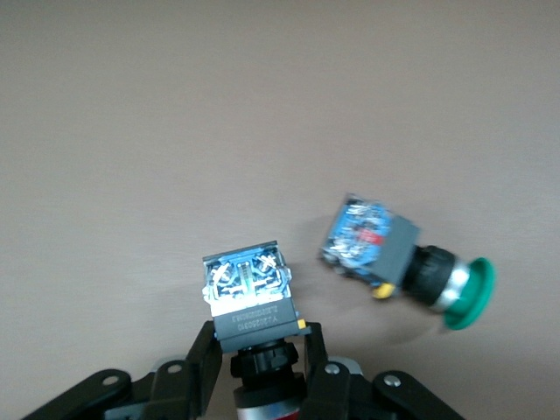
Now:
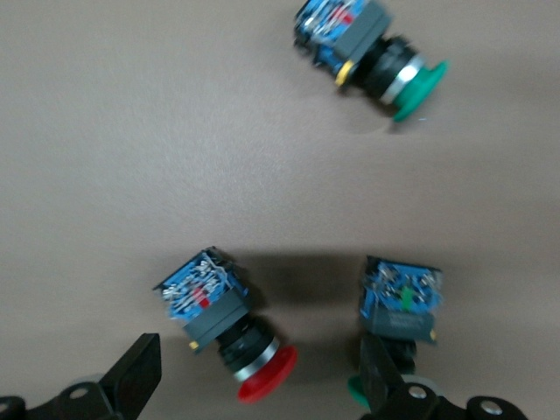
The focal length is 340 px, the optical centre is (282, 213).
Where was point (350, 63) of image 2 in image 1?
[391, 284]
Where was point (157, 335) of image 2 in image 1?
on the gripper
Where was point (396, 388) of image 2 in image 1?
on the gripper
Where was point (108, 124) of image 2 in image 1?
hidden
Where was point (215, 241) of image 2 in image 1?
out of view
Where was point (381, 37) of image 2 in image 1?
[416, 249]
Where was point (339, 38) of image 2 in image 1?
[373, 261]
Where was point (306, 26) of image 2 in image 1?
[335, 253]
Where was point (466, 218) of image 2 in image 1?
out of view
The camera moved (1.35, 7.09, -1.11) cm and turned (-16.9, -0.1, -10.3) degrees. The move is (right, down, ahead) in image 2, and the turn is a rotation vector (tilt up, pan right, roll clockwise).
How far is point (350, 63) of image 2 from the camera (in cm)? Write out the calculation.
Match in image 1: (391, 284)
Lens distortion: small
Corrected for the turn = (391, 284) rotated by (16.9, 0.1, 10.3) degrees = (384, 201)
Disparity in y = 201 − 63 = 138 px
Pixels from centre = 201 − 213 = -12 px
Depth = (focal length × move down − pixels from centre × move ahead) / disparity = (340 × 7.09 − (-12) × (-1.11)) / 138 = (2410.6 − 13.32) / 138 = 2397.28 / 138 = 17.4 cm
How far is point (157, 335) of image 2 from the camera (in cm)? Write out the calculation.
Match in image 1: it moves with the camera, so can't triangulate
Depth ≈ 14.7 cm
